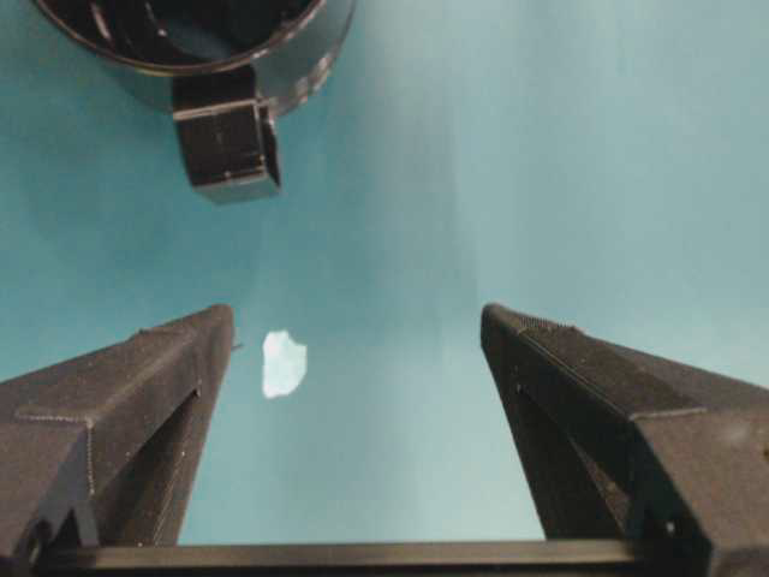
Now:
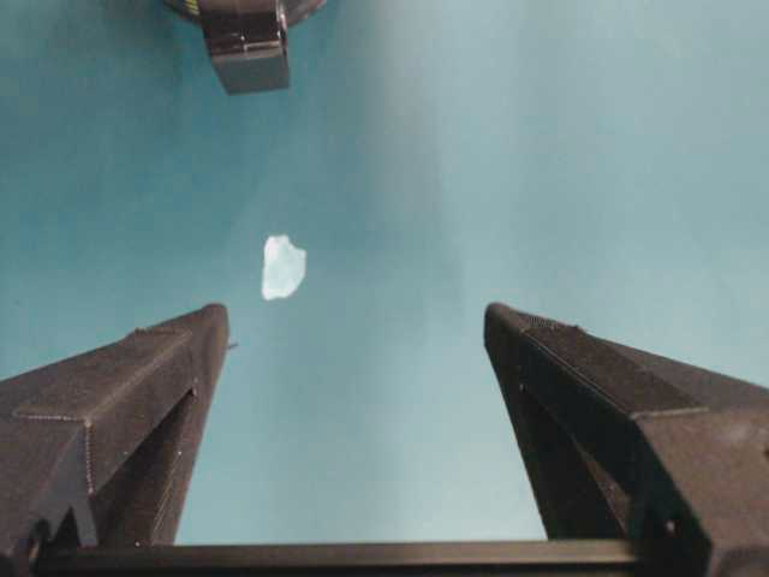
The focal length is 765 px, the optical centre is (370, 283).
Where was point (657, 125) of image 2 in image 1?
[665, 200]
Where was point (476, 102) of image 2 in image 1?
[475, 186]
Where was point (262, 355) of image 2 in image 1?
[265, 454]
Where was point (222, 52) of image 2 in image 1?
[203, 181]
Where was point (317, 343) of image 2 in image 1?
[321, 439]
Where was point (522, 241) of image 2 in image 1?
hidden
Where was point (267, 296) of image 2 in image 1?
[268, 393]
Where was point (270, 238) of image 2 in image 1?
[270, 335]
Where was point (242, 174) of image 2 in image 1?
[238, 271]
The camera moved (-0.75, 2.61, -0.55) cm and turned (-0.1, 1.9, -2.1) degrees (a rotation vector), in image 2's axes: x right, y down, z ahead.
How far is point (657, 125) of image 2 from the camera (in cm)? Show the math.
In image 1: (665, 200)
Lens distortion: small
With the camera's turn undone = (665, 200) rotated by (0.1, -1.9, 2.1) degrees = (639, 210)
Shift in y = 210 - 125 = 85 px
Pixels from centre = 210 - 283 = -73 px
Depth = (focal length * move down - pixels from centre * move ahead) / shift = (765 * 2.61 - (-73) * (-0.55)) / 85 = (1996.65 - 40.15) / 85 = 1956.5 / 85 = 23.0 cm
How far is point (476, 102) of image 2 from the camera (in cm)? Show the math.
In image 1: (475, 186)
Lens distortion: small
With the camera's turn undone = (475, 186) rotated by (0.1, -1.9, 2.1) degrees = (453, 188)
Shift in y = 188 - 102 = 86 px
Pixels from centre = 188 - 283 = -95 px
Depth = (focal length * move down - pixels from centre * move ahead) / shift = (765 * 2.61 - (-95) * (-0.55)) / 86 = (1996.65 - 52.25) / 86 = 1944.4 / 86 = 22.6 cm
